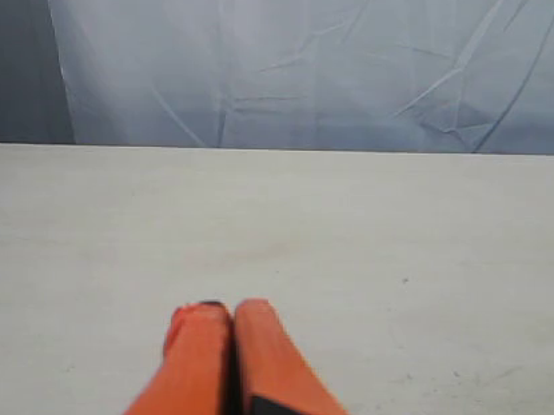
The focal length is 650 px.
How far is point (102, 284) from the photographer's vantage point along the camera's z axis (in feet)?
1.553

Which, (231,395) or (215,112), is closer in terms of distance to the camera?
(231,395)

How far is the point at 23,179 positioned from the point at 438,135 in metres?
0.454

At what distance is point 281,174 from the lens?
63.9 centimetres

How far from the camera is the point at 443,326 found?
1.462ft

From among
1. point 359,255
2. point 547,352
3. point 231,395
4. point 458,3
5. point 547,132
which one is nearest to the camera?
point 231,395

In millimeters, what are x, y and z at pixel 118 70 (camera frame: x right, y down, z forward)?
(-184, -159, 743)

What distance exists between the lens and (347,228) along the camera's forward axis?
550 millimetres

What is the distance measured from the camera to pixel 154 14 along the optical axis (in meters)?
0.708

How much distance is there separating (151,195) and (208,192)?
2.08 inches

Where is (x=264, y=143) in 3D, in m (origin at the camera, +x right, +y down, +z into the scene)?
(-0.014, -0.076, 0.779)

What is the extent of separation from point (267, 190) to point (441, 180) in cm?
16.4

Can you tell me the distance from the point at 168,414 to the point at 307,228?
471 millimetres

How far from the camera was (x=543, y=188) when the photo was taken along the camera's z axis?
625 mm

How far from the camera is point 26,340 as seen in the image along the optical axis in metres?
0.420

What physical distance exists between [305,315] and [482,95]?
1.319 feet

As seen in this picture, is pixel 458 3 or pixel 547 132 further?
pixel 547 132

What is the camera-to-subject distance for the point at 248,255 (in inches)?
20.12

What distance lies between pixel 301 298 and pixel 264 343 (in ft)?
1.215

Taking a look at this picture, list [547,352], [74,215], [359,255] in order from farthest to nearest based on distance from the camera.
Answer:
[74,215]
[359,255]
[547,352]

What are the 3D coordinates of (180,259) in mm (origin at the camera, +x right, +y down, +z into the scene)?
(-74, 40, 505)

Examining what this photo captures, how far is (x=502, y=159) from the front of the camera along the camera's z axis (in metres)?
0.681
